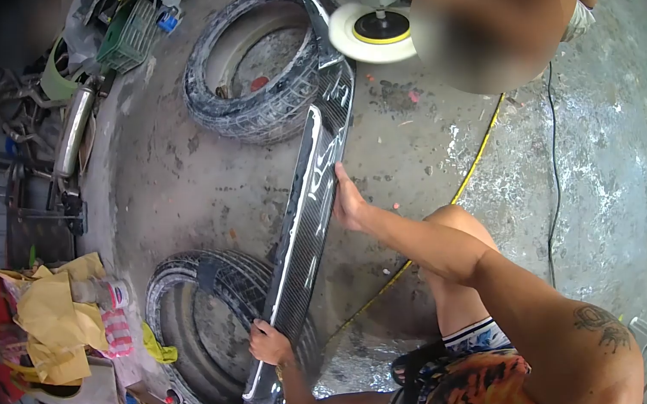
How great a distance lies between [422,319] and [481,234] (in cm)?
43.3

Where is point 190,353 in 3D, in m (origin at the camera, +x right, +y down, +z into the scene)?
(-0.649, 0.708, 0.979)

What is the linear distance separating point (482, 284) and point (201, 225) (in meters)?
1.028

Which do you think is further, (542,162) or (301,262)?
(542,162)

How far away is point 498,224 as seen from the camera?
62.9 centimetres

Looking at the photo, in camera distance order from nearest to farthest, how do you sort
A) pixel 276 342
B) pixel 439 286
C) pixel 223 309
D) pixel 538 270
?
pixel 439 286 < pixel 276 342 < pixel 538 270 < pixel 223 309

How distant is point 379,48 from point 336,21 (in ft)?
0.492

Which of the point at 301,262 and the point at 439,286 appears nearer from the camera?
the point at 439,286

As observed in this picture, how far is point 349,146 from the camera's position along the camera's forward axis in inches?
31.73

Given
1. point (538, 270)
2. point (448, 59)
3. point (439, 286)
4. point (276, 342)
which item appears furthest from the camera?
point (448, 59)

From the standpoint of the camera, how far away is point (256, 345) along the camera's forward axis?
0.513m

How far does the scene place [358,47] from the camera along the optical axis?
51.5cm

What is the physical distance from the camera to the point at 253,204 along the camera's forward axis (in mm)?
914

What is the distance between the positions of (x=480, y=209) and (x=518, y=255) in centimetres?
19.5

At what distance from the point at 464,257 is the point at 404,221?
12.1 centimetres

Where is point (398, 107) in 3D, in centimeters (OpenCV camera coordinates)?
(22.7, -29.4, 75.7)

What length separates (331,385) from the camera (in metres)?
0.780

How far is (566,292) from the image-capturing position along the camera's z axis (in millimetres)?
525

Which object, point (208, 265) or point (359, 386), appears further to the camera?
point (359, 386)

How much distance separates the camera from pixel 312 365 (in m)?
0.676

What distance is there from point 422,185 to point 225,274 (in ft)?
1.994

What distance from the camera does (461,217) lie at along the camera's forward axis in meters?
0.408

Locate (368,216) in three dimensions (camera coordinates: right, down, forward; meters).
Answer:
(0.079, 0.026, 0.453)
